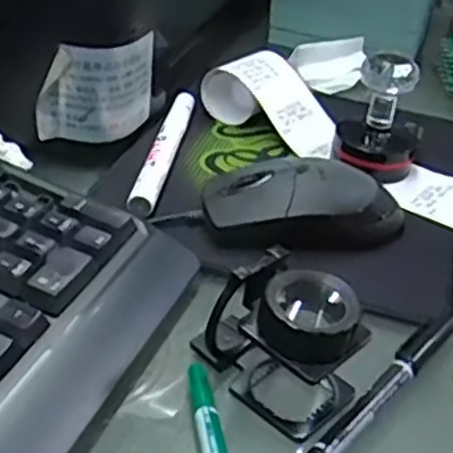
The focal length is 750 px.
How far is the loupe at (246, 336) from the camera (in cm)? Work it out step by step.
Opposite edges: (221, 290), (351, 401)
True span ≈ 7.1 cm
Span in pixels = sqrt((351 - 221)^2 + (401 - 290)^2) = 171 px
Distance = focal length * true span / span in pixels = 750 * 7.1 / 171 = 31.1 cm
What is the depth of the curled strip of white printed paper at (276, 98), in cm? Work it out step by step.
Opposite edges: (204, 75), (335, 131)
True span ≈ 9.8 cm
Span in pixels = sqrt((335 - 204)^2 + (131 - 75)^2) = 142 px
Distance = focal length * true span / span in pixels = 750 * 9.8 / 142 = 51.8 cm
